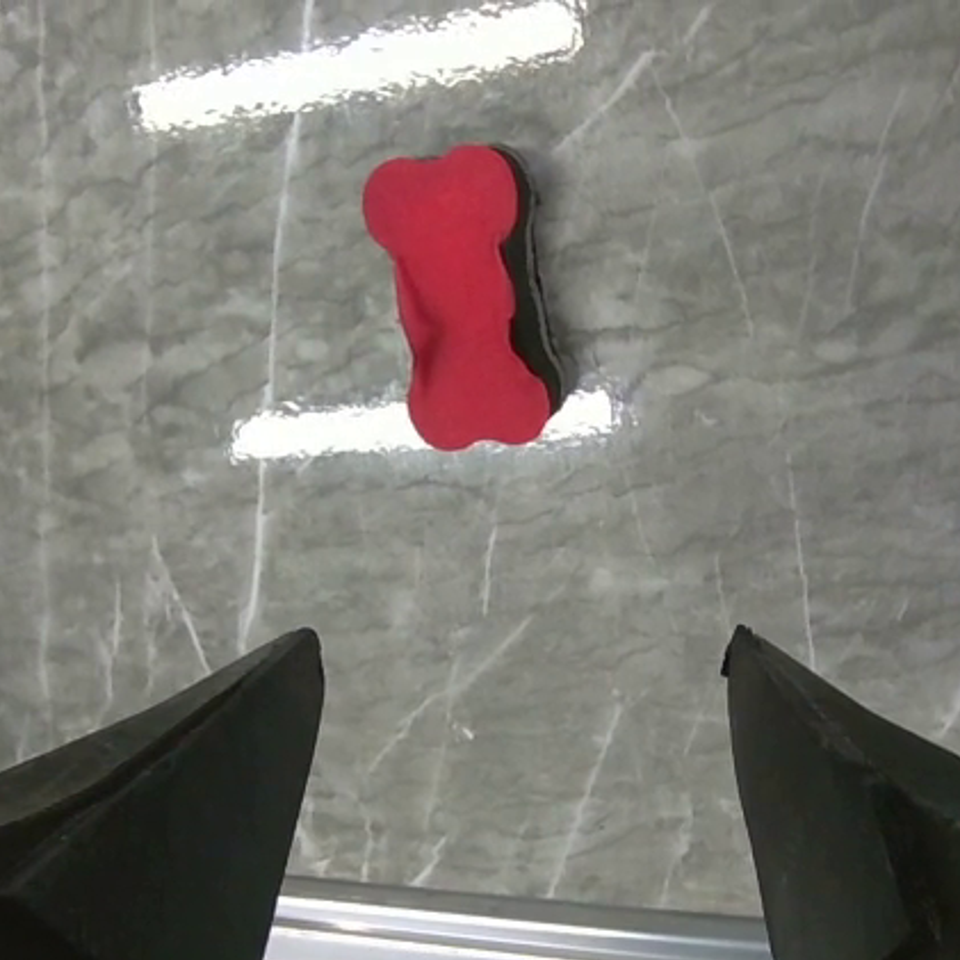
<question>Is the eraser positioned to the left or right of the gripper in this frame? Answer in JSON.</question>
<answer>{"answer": "left"}</answer>
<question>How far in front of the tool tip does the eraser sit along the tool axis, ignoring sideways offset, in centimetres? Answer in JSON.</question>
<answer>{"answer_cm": 10.3}</answer>
